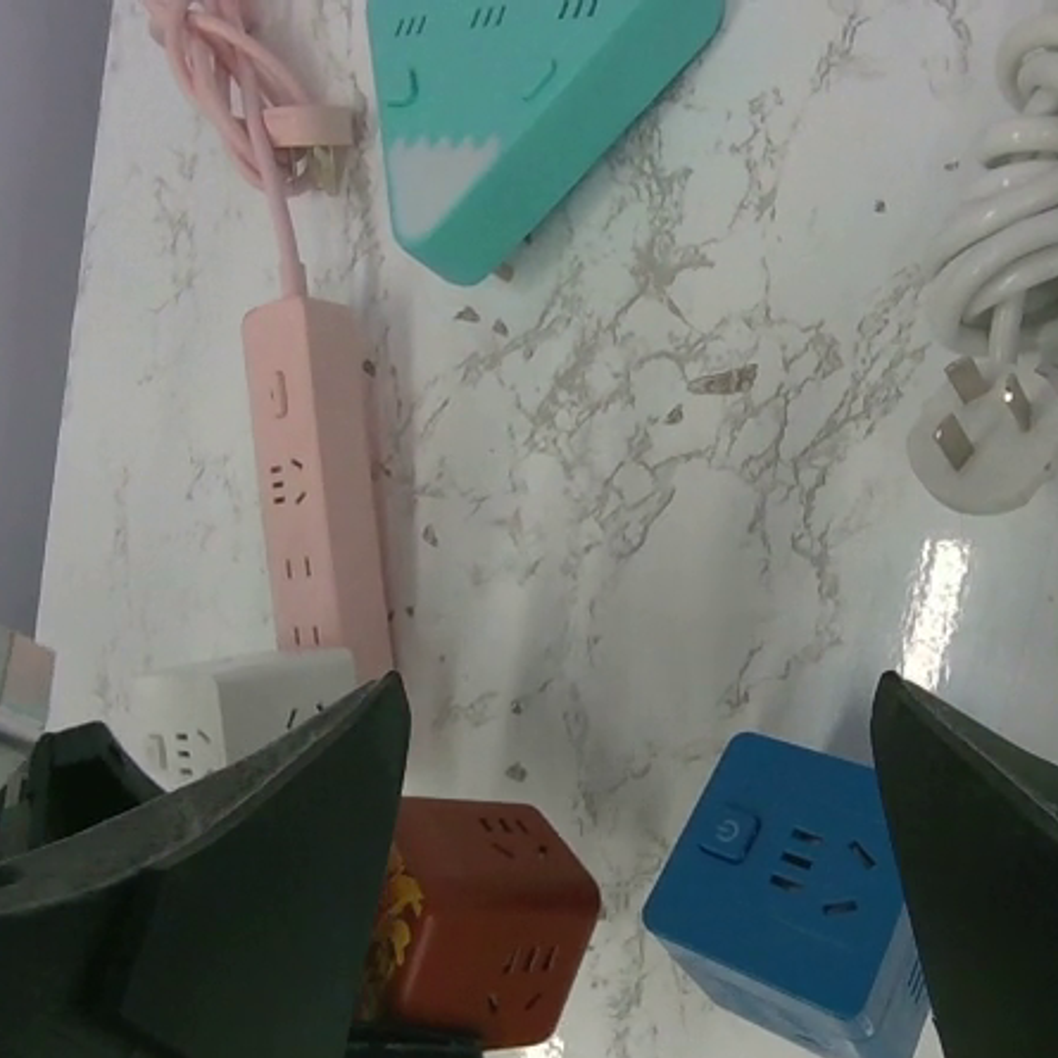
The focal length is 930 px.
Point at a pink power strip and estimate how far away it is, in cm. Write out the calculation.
Location: (303, 343)
Opposite edges: (297, 297), (334, 644)
Span in the image = √((334 - 297)² + (644 - 297)²) = 349 px
Physical span ≈ 13.8 cm
Distance = focal length · physical span / span in the image = 930 · 13.8 / 349 = 36.8 cm
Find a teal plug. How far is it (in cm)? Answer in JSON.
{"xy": [507, 93], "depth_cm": 30.8}
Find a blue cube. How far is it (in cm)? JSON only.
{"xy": [778, 904], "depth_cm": 21.8}
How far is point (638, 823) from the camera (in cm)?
32.7
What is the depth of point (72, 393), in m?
0.570
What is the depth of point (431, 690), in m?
0.386
